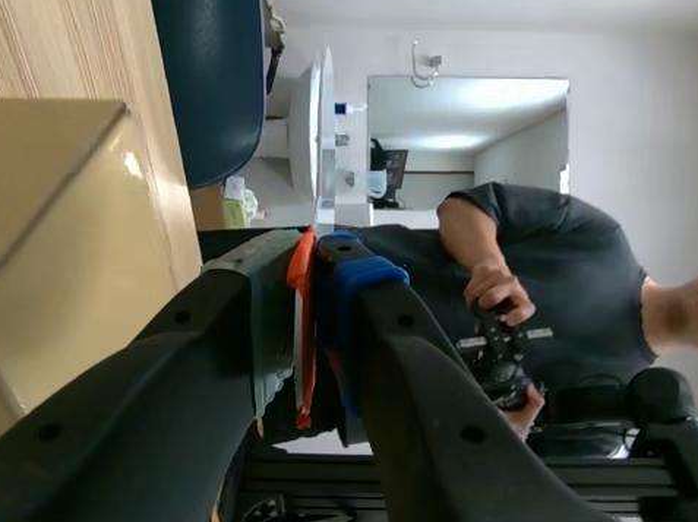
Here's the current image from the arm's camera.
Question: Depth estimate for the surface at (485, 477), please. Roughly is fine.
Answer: 0.06 m.

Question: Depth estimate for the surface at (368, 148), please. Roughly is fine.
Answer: 2.60 m.

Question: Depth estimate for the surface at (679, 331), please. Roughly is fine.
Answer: 1.00 m.

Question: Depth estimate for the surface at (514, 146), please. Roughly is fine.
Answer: 2.99 m.

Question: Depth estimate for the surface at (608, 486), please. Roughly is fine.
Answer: 0.82 m.

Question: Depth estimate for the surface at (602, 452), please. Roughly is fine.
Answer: 0.95 m.

